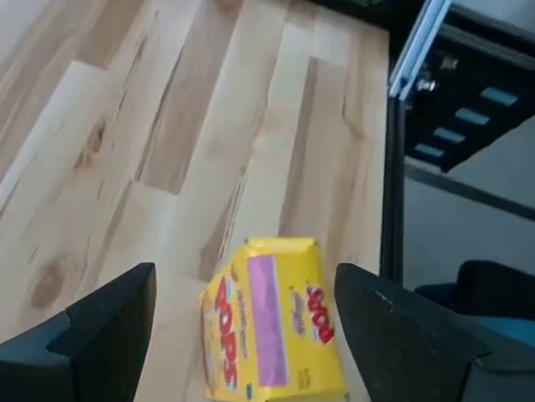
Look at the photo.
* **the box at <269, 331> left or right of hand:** right
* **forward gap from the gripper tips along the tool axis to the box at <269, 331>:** 4 cm
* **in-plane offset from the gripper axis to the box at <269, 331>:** right 1 cm and down 5 cm
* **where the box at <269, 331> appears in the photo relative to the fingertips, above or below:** below
